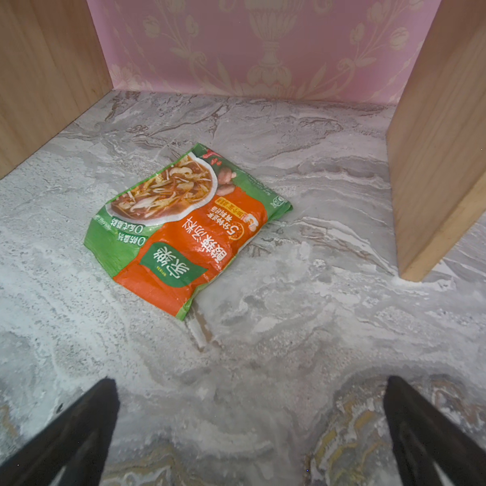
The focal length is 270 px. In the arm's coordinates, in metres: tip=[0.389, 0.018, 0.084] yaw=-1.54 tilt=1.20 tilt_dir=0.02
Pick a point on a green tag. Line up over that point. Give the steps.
Green tag: at (163, 258)
Going straight down, the gripper lands at: (243, 430)
Offset right in the image ≈ -0.058 m
Offset up in the image ≈ 0.096 m
Image right, in the arm's axes = (cos(yaw), sin(yaw)) = (cos(-1.54), sin(-1.54)) = (0.031, -1.000)
Image up, in the arm's axes = (-sin(yaw), cos(yaw)) = (1.000, 0.031)
Move = offset right × image right + offset up × image up = -0.058 × (0.031, -1.000) + 0.096 × (1.000, 0.031) = (0.094, 0.061) m
Goal = tip + move = (0.389, 0.018) + (0.094, 0.061) = (0.483, 0.079) m
Length of the move = √(0.094² + 0.061²) = 0.112 m
Lined up before moving (within 0.02 m)? 0.112 ≥ 0.02, so no
